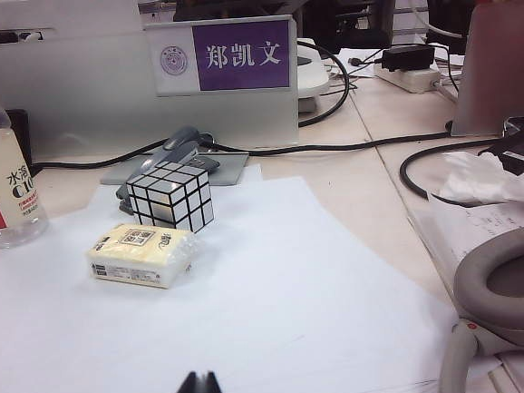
Q: Should the jaws be shifted right to match up with the paper sheet at <116, 345>? (yes/no)
A: No.
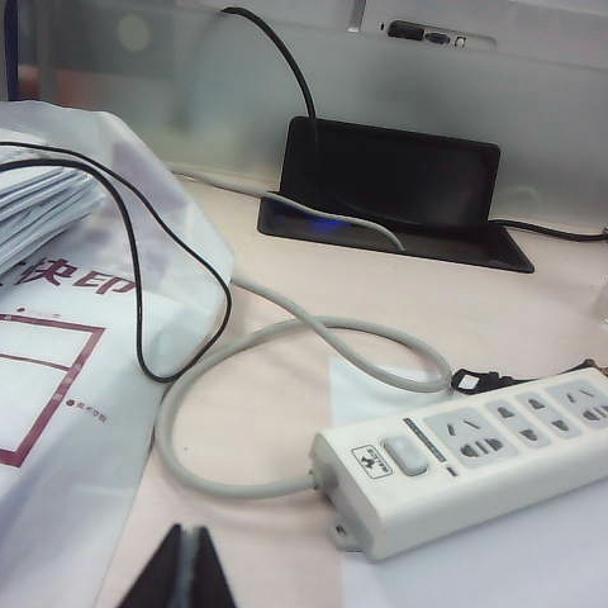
Q: Should the jaws be shifted right to match up with the grey button? (yes/no)
A: Yes.
